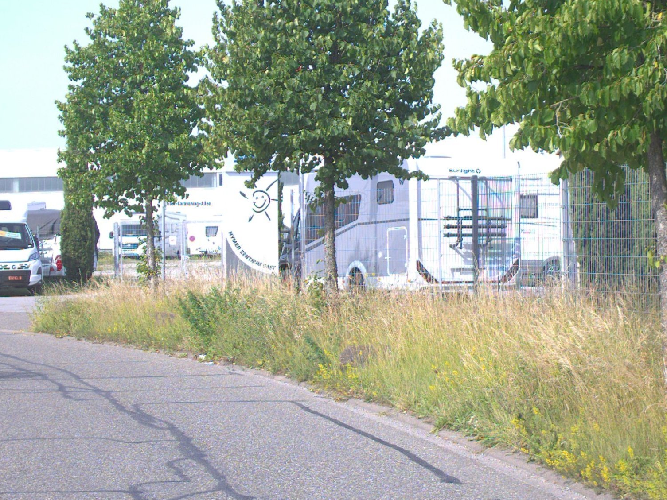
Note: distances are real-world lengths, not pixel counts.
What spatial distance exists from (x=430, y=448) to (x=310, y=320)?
667cm

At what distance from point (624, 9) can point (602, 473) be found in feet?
9.80

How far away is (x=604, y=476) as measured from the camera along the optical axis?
8.53 metres

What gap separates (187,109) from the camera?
2374cm

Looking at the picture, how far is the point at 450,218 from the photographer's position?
89.6ft

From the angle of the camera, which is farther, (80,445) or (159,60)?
(159,60)

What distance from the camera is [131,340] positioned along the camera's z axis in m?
21.9

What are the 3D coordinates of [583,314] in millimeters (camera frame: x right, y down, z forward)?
(1868, 482, 11389)

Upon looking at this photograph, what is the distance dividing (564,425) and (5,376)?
7.77 m

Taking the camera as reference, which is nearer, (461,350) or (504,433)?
(504,433)

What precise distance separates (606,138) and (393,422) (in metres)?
2.76

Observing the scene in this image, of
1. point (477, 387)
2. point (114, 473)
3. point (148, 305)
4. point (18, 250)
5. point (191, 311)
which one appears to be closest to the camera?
point (114, 473)

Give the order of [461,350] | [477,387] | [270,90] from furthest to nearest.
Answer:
1. [270,90]
2. [461,350]
3. [477,387]

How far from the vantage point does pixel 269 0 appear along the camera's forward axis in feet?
58.1

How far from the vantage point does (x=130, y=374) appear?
52.2ft

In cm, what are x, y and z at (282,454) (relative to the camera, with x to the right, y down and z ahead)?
(-33, 134, 1002)

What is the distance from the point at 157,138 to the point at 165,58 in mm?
1349

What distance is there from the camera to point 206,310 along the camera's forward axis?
19046 mm

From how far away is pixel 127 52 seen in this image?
24162mm

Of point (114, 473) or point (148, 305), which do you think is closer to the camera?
point (114, 473)

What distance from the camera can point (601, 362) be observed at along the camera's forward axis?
406 inches

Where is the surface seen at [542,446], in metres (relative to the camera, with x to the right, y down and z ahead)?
(1.31, 1.23, 9.55)

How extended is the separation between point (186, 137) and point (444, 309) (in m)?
10.7
